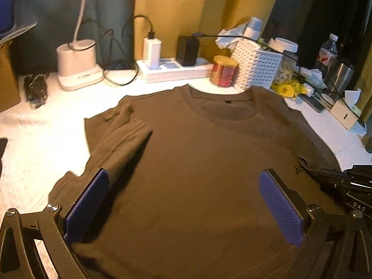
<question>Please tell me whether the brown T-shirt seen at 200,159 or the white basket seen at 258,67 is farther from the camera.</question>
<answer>The white basket.</answer>
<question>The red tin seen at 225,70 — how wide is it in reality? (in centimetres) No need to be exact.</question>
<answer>6 centimetres.</answer>
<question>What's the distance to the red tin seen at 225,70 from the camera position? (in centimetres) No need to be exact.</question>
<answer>38 centimetres.</answer>
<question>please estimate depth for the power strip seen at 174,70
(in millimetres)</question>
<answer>376 millimetres.</answer>
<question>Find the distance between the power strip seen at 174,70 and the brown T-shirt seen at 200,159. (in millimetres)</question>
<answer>219 millimetres.</answer>
